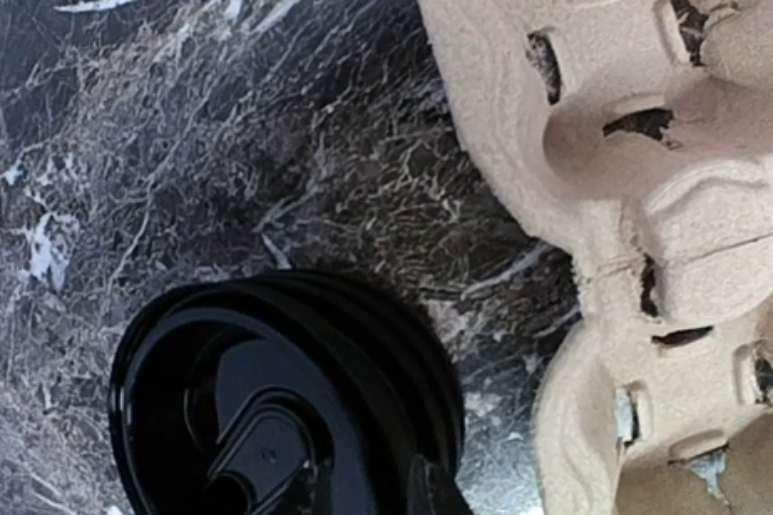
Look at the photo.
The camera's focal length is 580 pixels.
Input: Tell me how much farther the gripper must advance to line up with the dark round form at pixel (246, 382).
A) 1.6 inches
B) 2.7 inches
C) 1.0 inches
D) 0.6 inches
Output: A)
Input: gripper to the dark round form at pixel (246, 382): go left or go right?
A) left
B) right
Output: A)
